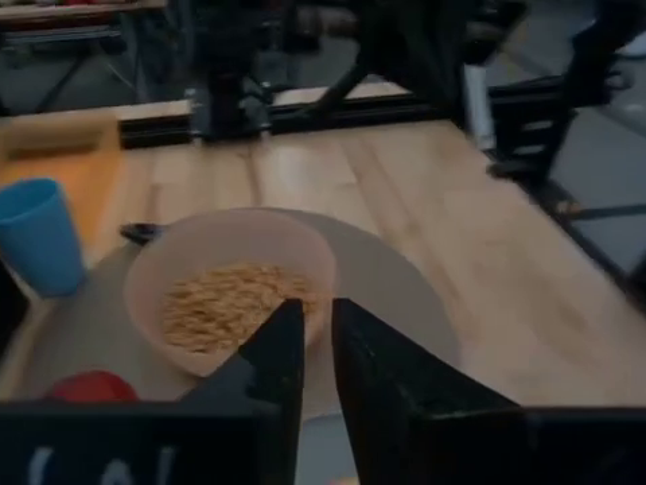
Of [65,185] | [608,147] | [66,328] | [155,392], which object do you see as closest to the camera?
[155,392]

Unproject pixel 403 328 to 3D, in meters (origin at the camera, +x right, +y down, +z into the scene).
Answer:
(0.072, 0.078, 0.406)

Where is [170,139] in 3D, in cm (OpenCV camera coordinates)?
(-25.6, -17.3, 71.1)

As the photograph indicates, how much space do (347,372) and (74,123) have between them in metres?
0.728

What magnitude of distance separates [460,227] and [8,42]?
4236 millimetres

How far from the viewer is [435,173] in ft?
2.096

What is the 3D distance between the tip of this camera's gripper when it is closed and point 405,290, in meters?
0.347

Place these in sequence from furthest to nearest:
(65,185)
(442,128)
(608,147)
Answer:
(608,147) > (442,128) > (65,185)

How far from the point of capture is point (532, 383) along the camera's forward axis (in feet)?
1.197

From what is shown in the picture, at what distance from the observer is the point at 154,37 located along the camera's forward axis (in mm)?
2852

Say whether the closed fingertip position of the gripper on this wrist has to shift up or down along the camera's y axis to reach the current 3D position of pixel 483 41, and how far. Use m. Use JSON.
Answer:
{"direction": "up", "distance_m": 0.184}

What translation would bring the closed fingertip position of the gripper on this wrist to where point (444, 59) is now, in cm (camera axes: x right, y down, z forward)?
(8.2, -14.4, 19.4)

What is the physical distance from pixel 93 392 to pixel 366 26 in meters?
0.304

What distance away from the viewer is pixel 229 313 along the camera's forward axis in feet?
1.209

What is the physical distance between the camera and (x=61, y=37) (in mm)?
3370

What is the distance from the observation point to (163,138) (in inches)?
27.87

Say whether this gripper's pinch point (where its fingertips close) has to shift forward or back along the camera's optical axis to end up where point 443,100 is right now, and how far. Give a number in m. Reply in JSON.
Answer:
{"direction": "forward", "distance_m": 0.190}

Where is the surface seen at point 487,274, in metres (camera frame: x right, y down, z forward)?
(0.171, 0.033, 0.470)

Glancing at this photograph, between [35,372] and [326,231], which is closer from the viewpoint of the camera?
[35,372]

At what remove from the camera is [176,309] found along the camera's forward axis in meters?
0.383

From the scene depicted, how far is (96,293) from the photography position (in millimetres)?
436

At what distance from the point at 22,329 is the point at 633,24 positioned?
94.1 centimetres

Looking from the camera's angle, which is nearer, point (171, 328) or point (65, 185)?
point (171, 328)

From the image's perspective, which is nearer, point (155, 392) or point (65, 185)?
point (155, 392)

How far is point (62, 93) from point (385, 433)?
3656 millimetres

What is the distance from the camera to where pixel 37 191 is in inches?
16.23

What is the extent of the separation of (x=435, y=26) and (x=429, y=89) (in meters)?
0.047
